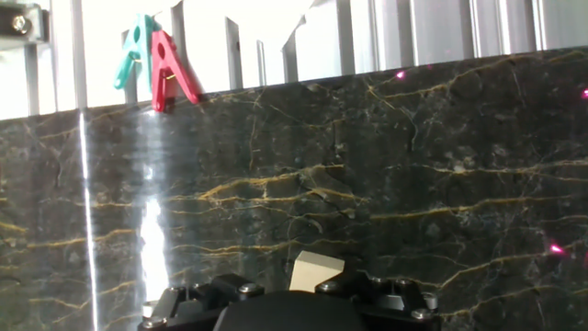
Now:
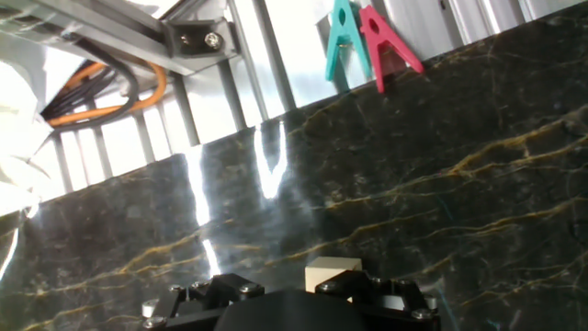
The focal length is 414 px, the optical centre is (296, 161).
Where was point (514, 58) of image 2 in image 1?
[273, 110]
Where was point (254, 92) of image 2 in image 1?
[53, 82]
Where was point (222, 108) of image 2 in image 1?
[20, 90]
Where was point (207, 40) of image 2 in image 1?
[14, 23]
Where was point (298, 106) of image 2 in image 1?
[88, 105]
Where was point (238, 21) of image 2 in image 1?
[53, 11]
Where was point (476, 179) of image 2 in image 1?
[220, 207]
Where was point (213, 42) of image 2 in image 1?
[20, 26]
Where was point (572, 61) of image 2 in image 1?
[317, 124]
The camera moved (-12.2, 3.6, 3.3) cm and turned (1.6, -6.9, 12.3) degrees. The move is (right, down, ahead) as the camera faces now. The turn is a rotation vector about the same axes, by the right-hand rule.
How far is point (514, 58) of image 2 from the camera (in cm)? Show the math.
Same point in image 1: (273, 110)
Lens distortion: small
With the camera's turn undone = (273, 110) rotated by (-1.6, 6.9, -12.3) degrees = (313, 122)
Disparity in x = 313 - 514 = -201 px
Pixels from centre = 313 - 296 = 17 px
Depth = (focal length * move right - pixels from centre * move ahead) / disparity = (414 * (-12.2) - 17 * 3.3) / (-201) = (-5050.8 - 56.1) / (-201) = -5106.9 / (-201) = 25.4 cm
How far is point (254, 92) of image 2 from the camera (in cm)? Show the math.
Same point in image 1: (53, 82)
Lens distortion: small
With the camera's turn undone = (53, 82) rotated by (-1.6, 6.9, -12.3) degrees = (107, 143)
Disparity in x = 107 - 254 = -147 px
Pixels from centre = 107 - 296 = -189 px
Depth = (focal length * move right - pixels from centre * move ahead) / disparity = (414 * (-12.2) - (-189) * 3.3) / (-147) = (-5050.8 - (-623.7)) / (-147) = -4427.1 / (-147) = 30.1 cm
